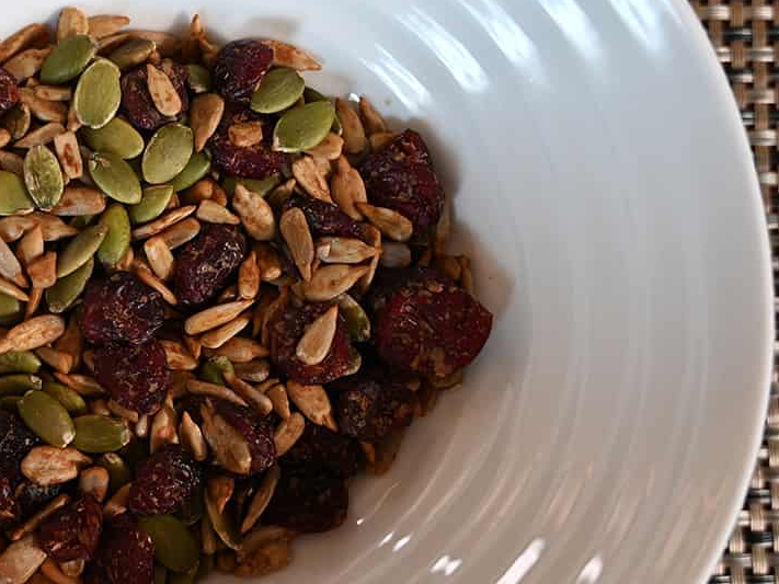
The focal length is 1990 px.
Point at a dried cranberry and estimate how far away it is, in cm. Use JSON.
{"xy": [432, 328], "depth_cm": 33.4}
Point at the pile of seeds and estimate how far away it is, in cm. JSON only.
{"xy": [139, 302], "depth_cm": 33.5}
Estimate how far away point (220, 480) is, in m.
0.339
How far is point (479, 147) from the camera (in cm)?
33.8
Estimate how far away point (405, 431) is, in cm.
34.6
